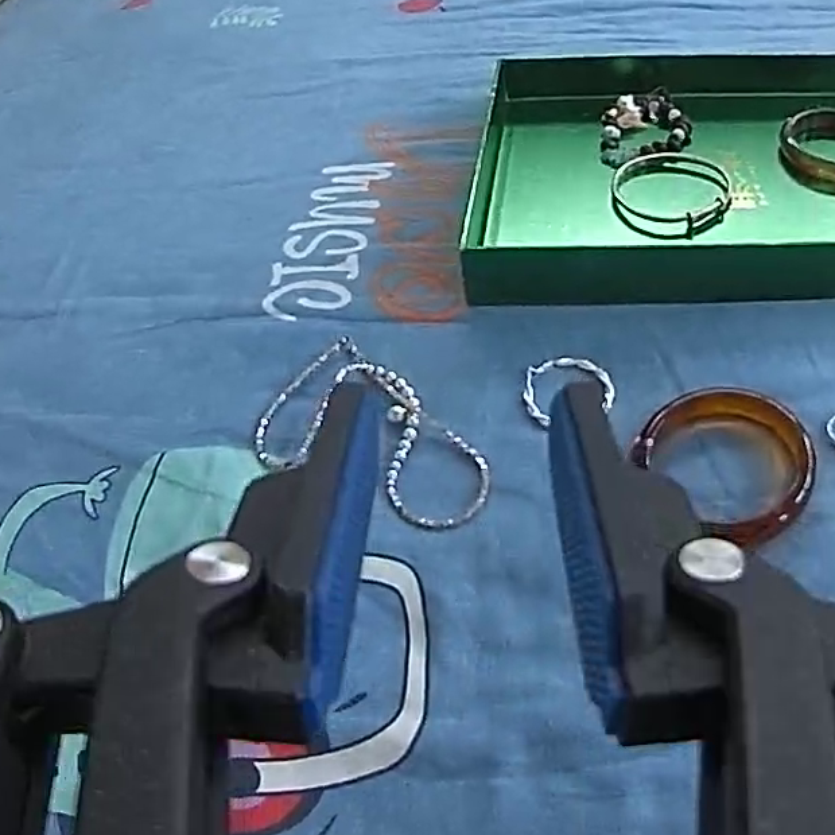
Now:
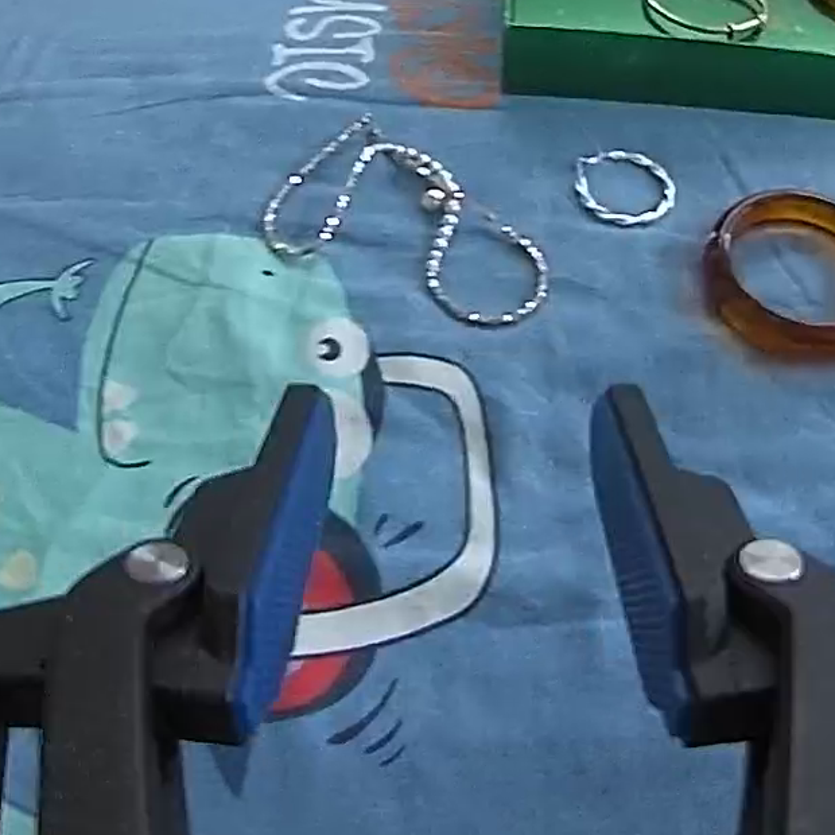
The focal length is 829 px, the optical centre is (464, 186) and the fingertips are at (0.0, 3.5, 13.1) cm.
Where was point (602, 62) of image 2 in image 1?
[560, 272]
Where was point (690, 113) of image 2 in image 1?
[639, 312]
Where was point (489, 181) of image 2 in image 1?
[447, 395]
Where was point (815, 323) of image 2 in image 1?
[728, 519]
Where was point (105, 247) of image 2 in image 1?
[126, 457]
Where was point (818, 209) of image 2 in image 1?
[747, 403]
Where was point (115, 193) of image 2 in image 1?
[133, 409]
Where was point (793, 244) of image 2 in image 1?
[721, 438]
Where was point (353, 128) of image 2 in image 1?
[333, 348]
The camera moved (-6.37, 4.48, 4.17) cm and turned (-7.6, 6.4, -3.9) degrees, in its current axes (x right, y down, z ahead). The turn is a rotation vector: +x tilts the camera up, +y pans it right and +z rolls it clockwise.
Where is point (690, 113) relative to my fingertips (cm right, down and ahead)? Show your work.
In image 1: (639, 312)
Lens distortion: small
Corrected for the turn = (639, 312) rotated by (7.6, -6.4, 3.9) degrees = (538, 208)
Parallax in x = 538 - 690 = -152 px
Pixels from centre = 538 - 464 = 74 px
Depth = (focal length * move right - pixels from centre * move ahead) / parallax = (829 * (-6.37) - 74 * 4.17) / (-152) = (-5280.73 - 308.58) / (-152) = -5589.31 / (-152) = 36.8 cm
Right of the camera ~ 10.3 cm
Down from the camera ~ -3.3 cm
Offset = (right, down, depth) - fingertips = (10.3, -3.3, 36.8) - (0.0, 3.5, 13.1) = (10.3, -6.8, 23.7) cm
Between the fingers? no
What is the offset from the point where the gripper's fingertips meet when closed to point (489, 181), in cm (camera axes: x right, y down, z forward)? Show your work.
In image 1: (447, 395)
Lens distortion: small
Corrected for the turn = (447, 395) rotated by (7.6, -6.4, 3.9) degrees = (345, 278)
Parallax in x = 345 - 489 = -144 px
Pixels from centre = 345 - 464 = -119 px
Depth = (focal length * move right - pixels from centre * move ahead) / parallax = (829 * (-6.37) - (-119) * 4.17) / (-144) = (-5280.73 - (-496.23)) / (-144) = -4784.5 / (-144) = 33.2 cm
Right of the camera = (x - centre x) * depth / focal length = (489 - 464) * 33.2 / 829 = 1.0 cm
Down from the camera = (y - centre y) * depth / focal length = (181 - 186) * 33.2 / 829 = -0.2 cm
Offset = (right, down, depth) - fingertips = (1.0, -0.2, 33.2) - (0.0, 3.5, 13.1) = (1.0, -3.7, 20.1) cm
Between the fingers? no
